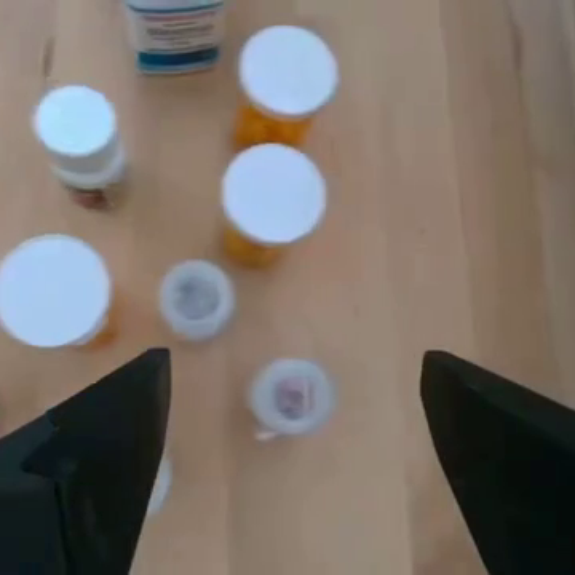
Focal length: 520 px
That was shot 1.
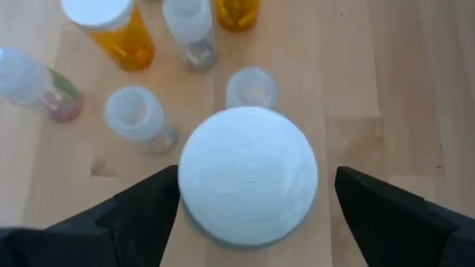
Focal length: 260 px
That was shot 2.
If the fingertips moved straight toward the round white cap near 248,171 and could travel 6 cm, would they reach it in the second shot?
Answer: yes
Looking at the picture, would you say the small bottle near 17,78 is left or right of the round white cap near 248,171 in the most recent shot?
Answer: left
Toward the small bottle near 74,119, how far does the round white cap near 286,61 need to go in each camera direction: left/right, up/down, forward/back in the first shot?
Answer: 8.8 cm left, 3.2 cm down, 1.9 cm back
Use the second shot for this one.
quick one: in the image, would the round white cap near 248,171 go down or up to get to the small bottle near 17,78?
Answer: up
